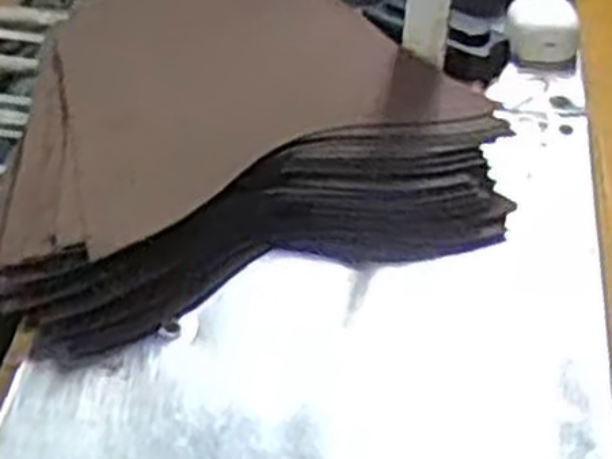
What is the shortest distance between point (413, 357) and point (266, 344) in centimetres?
7.7

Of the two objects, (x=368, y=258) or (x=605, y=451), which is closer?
(x=605, y=451)

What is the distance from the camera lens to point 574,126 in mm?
698

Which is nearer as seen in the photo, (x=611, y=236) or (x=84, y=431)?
(x=84, y=431)

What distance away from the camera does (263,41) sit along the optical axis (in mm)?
714

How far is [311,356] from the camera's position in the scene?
1.840ft

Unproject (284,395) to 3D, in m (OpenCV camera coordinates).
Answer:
(-0.010, 0.082, 0.540)

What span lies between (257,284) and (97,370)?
0.095m

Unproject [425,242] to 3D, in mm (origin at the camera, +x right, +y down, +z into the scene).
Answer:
(69, 7, 607)

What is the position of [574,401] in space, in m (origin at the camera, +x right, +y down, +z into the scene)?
(0.138, 0.088, 0.542)

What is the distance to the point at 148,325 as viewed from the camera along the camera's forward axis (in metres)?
0.566

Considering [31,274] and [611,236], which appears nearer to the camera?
[31,274]

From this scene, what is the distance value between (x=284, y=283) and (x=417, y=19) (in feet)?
0.679

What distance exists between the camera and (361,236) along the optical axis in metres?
0.601

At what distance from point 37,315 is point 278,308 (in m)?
0.122

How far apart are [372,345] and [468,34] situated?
26.4cm

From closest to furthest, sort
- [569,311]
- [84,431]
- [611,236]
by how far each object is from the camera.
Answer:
[84,431]
[569,311]
[611,236]

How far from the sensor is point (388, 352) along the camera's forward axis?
1.848 ft

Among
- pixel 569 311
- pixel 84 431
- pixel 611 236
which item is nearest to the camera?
pixel 84 431

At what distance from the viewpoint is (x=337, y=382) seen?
1.810ft

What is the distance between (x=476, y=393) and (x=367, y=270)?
0.331ft

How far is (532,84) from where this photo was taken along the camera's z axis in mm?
731

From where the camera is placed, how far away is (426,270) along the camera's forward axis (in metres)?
0.606
